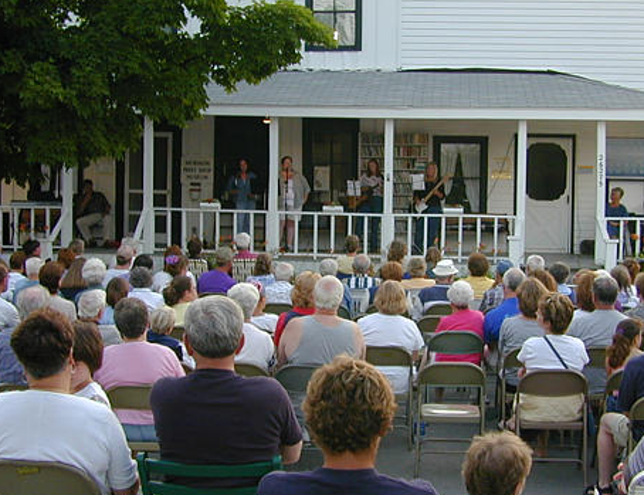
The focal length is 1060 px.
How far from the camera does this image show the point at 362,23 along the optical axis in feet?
69.8

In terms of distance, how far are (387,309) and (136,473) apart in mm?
4056

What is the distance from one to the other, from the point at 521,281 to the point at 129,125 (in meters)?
8.01

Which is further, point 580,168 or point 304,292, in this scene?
point 580,168

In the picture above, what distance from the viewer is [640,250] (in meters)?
17.6

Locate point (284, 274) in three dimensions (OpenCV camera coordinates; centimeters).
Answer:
(-38, 28, 1087)

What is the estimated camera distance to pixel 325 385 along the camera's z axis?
3620 mm

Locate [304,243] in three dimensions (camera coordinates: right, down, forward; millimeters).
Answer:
(-326, -77, 19605)

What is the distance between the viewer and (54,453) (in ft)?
14.0

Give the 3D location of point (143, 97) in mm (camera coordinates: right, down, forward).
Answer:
(-2529, -2136, 15173)

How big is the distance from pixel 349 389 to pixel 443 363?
4020mm

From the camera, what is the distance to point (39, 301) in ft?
23.2

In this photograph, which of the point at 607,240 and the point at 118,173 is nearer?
the point at 607,240

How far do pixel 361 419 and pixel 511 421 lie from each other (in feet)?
14.3

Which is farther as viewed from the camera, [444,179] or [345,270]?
[444,179]

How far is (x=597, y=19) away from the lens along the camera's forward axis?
68.2 feet

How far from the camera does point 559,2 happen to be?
20848 millimetres

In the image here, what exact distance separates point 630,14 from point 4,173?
12.3 meters

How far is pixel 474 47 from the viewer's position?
21222mm

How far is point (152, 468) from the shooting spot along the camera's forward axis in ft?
13.9

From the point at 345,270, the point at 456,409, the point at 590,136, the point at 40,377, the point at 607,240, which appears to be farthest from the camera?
the point at 590,136

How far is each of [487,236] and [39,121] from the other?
902 centimetres

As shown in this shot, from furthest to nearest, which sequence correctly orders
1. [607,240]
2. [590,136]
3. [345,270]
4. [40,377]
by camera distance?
[590,136] > [607,240] > [345,270] > [40,377]
